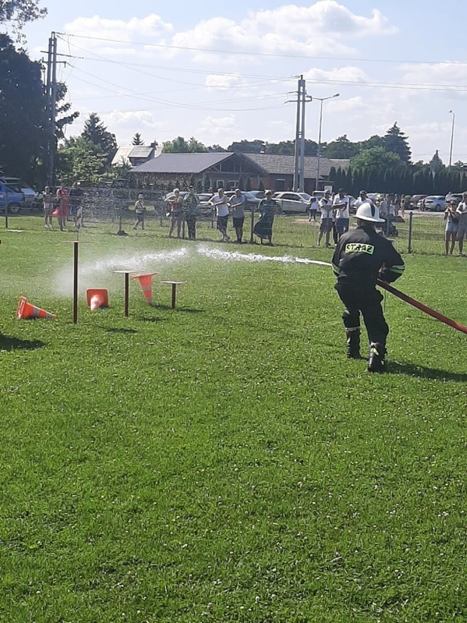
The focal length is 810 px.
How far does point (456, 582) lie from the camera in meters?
4.42

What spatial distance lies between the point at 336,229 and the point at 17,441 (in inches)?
799

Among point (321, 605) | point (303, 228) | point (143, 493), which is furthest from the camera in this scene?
point (303, 228)

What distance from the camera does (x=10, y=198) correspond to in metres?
43.8

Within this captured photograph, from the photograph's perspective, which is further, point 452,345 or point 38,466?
point 452,345

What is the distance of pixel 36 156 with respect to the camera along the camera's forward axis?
57.8 meters

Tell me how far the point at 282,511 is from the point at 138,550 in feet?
3.48

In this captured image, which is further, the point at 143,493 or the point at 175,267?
the point at 175,267

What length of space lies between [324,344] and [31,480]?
5.69 metres

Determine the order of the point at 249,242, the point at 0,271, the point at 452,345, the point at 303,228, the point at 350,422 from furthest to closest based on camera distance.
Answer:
the point at 303,228
the point at 249,242
the point at 0,271
the point at 452,345
the point at 350,422

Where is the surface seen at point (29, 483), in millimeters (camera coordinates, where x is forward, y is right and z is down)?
(5574, -1403, 1184)

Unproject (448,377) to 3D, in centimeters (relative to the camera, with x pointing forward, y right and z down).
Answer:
(895, 237, 73)

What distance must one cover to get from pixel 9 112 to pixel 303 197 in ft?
72.1

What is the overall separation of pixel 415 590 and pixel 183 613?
1.25 m

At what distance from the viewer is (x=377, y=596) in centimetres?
428

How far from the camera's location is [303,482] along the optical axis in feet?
18.9

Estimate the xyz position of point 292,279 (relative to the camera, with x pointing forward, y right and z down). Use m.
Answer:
(17.95, 1.32, -0.71)

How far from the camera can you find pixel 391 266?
9367 mm

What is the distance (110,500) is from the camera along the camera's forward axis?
5.35 metres

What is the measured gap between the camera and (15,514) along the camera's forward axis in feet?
16.7

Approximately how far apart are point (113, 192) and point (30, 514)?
4093 centimetres

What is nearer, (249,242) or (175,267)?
(175,267)

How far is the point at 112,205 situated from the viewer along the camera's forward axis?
111ft
